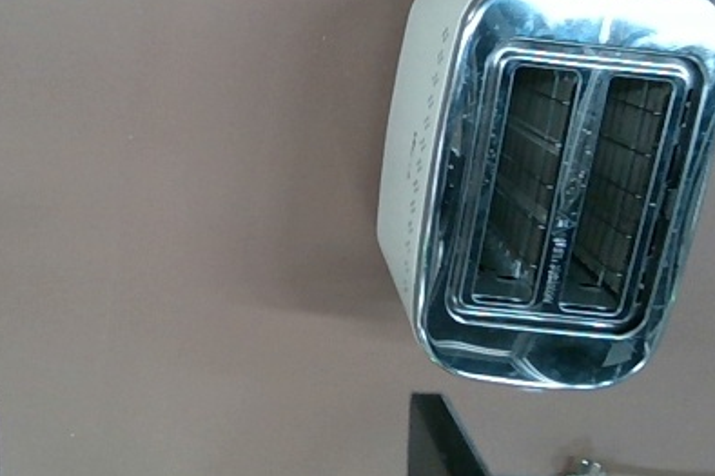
what's the in-plane offset to the toaster from the tool tip's line
Report lengths in cm. right 19.2; up 1.7
Would the hand remain short of the toaster following a 18 centimetres forward move along its axis? Yes.
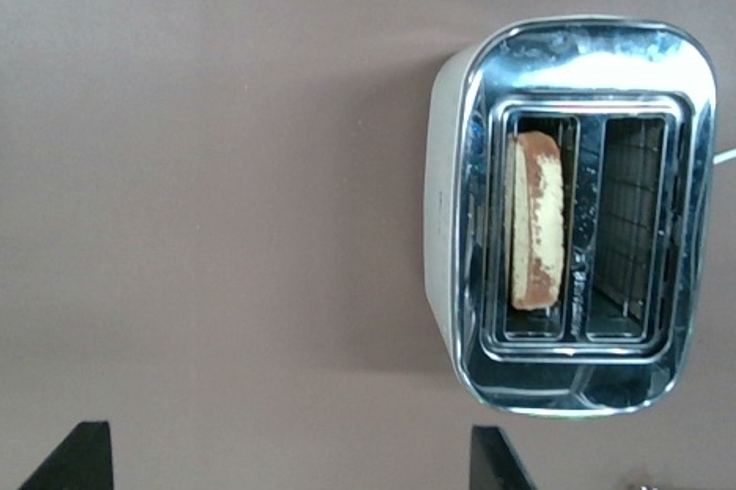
what's the in-plane offset to the bread from the tool tip's line
Report lengths in cm. right 13.3; up 3.2
Would the hand remain short of the bread following a 40 centimetres forward move along its axis? No.
